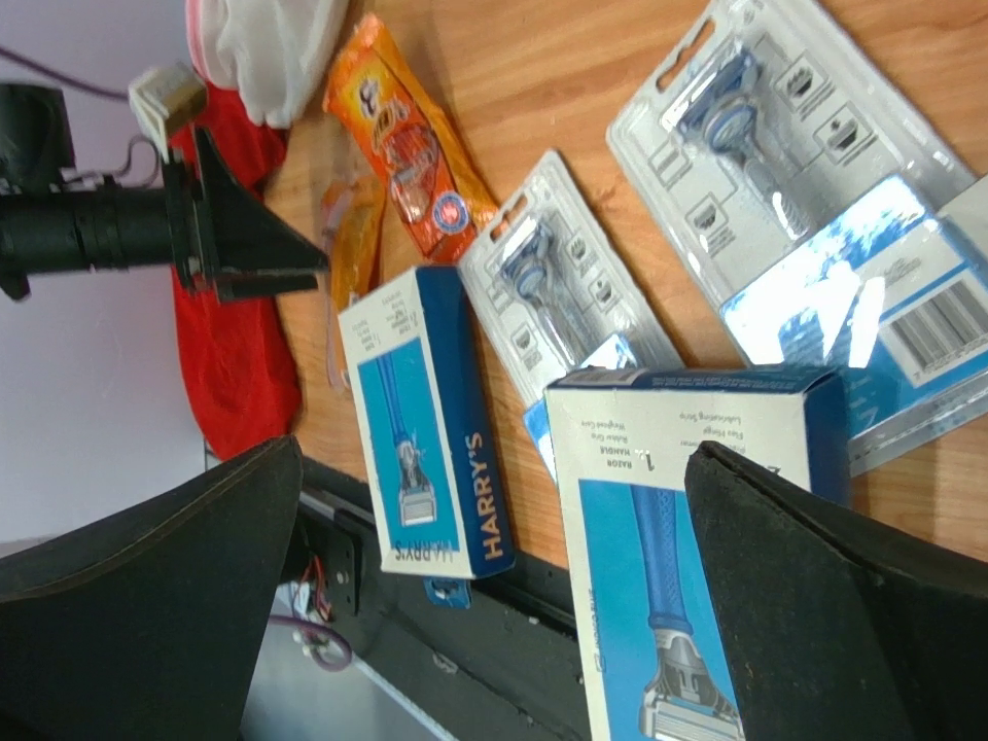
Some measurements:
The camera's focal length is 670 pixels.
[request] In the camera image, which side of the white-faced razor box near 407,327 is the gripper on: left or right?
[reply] Right
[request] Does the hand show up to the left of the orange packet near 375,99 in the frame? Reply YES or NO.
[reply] NO
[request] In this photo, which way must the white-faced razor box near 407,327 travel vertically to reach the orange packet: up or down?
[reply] Up
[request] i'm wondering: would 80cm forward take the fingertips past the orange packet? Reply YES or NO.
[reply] YES
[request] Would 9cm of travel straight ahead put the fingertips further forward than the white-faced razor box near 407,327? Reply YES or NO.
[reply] NO
